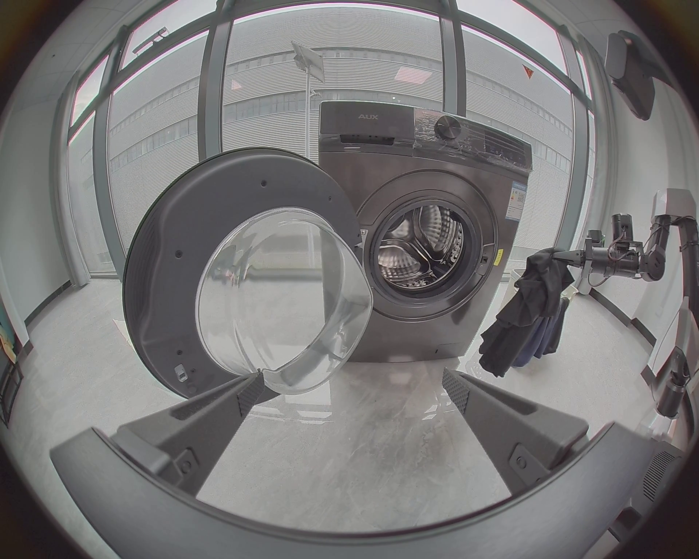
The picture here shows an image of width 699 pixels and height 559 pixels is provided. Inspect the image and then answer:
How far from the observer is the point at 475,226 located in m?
0.463

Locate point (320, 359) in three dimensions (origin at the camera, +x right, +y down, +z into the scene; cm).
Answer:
(-5.6, 15.9, 35.6)

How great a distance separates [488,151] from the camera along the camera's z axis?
34.9 centimetres

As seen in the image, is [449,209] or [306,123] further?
[306,123]

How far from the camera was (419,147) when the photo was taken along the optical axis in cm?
36.5

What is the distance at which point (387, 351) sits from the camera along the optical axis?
0.688m

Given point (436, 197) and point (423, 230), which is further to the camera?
point (423, 230)

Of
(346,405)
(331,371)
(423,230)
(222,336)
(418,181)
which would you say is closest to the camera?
(222,336)

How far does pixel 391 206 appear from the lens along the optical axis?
17.63 inches

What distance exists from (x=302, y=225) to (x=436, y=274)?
2.307 ft

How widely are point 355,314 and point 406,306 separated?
0.910 feet

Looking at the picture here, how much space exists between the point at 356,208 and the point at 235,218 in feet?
1.017

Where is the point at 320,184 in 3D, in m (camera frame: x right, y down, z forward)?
(-0.046, -0.156, 0.288)

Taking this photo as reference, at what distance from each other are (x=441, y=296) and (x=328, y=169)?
0.494 metres

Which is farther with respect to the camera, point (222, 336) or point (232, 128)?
point (232, 128)

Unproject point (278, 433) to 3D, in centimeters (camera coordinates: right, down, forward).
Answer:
(-22.1, 48.5, 46.9)

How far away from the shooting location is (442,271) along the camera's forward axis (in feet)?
2.402

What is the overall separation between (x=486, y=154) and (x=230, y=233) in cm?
57.1

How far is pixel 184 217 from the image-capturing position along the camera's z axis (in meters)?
0.150

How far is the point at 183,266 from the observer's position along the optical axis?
0.164 meters

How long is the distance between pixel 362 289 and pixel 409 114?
0.409m

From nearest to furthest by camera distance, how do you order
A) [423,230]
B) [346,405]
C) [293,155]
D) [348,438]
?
[293,155] → [348,438] → [346,405] → [423,230]

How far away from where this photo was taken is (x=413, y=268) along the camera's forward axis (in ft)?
2.804
